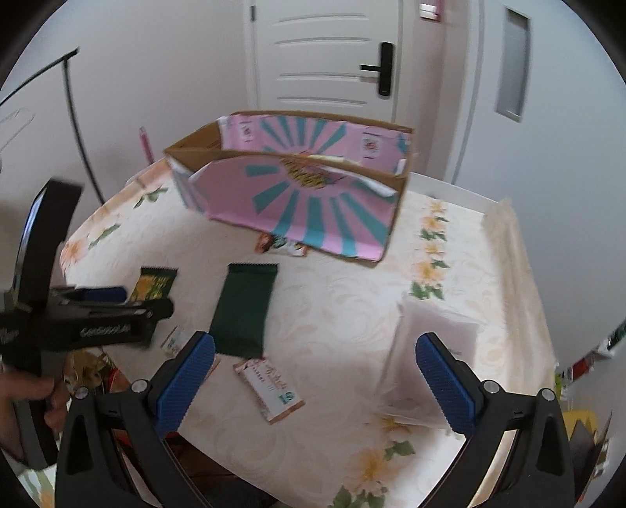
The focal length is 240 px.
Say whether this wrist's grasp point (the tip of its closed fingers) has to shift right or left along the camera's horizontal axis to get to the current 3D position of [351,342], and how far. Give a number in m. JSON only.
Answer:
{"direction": "right", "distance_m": 0.029}

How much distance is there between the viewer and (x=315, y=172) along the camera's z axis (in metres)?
0.196

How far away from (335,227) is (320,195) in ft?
0.122

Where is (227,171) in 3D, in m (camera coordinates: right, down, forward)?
(-0.089, -0.099, 0.225)

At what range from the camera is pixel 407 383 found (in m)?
0.131

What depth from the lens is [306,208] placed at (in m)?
0.230

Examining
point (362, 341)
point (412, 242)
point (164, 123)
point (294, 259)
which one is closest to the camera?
point (362, 341)

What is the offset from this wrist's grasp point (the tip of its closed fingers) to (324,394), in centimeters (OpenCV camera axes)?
(0.7, 5.5, 2.6)

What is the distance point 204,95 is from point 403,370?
4.086ft

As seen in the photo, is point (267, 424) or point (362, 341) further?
point (362, 341)

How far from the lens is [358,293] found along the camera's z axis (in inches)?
8.56

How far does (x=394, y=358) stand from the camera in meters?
0.158

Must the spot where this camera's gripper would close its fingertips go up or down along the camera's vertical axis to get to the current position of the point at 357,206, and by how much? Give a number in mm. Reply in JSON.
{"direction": "up", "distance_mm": 89}

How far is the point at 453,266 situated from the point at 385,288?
9.5cm

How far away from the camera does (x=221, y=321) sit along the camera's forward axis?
18.9cm

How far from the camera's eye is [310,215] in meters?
0.235

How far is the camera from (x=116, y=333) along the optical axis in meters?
0.110

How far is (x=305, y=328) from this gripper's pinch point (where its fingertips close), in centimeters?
6.6

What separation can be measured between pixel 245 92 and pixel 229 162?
1.231 metres

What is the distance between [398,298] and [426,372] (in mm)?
127

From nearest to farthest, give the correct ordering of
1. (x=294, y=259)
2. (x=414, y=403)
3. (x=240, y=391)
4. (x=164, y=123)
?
(x=414, y=403), (x=240, y=391), (x=294, y=259), (x=164, y=123)

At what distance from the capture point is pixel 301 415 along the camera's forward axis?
14.3 cm

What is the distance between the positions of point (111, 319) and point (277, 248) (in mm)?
176

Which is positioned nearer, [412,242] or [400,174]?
[400,174]

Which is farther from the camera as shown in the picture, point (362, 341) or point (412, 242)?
point (412, 242)

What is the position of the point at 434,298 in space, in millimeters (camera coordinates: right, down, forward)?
(118, 31, 211)

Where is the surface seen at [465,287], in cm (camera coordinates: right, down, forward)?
(16.2, 2.2, 21.9)
